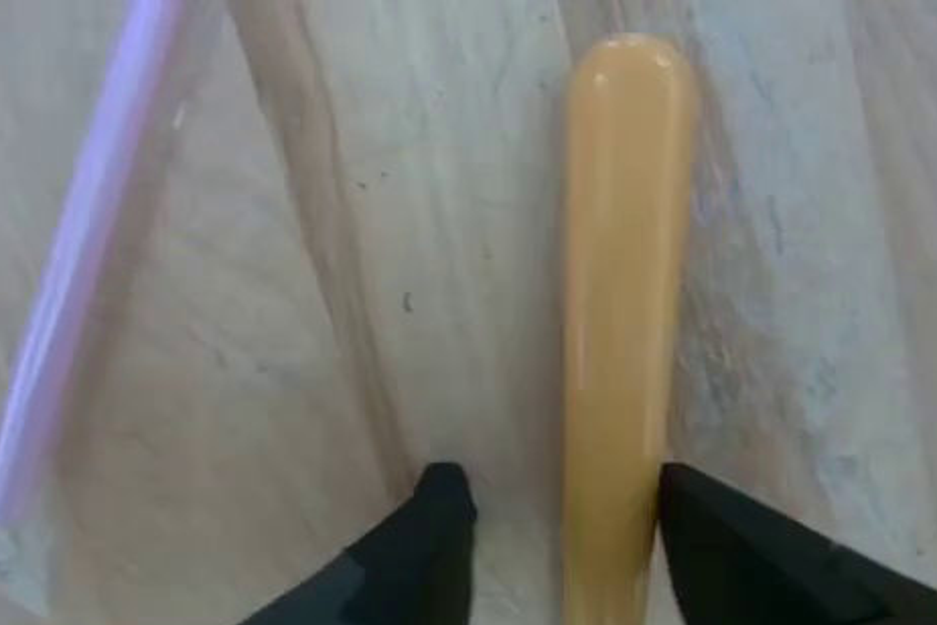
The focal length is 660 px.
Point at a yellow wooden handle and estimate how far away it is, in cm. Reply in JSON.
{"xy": [631, 108], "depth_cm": 8.2}
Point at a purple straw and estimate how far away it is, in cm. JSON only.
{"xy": [104, 163], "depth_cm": 8.2}
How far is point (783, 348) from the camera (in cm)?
10.3
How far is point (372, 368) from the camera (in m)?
0.09
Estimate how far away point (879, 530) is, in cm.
11.3
